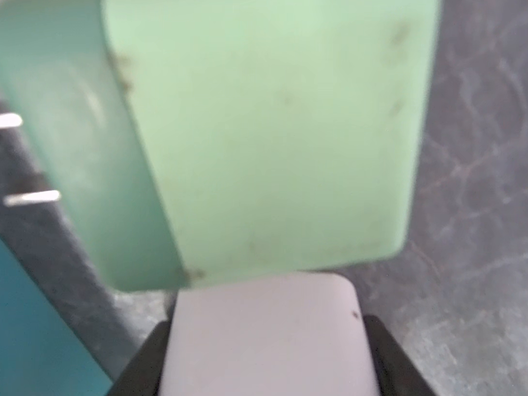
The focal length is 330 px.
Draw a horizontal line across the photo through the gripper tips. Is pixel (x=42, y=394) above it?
no

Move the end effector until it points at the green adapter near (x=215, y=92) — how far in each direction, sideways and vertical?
0.5 centimeters to the left / 7.8 centimeters up

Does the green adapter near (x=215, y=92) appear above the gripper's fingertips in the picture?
yes

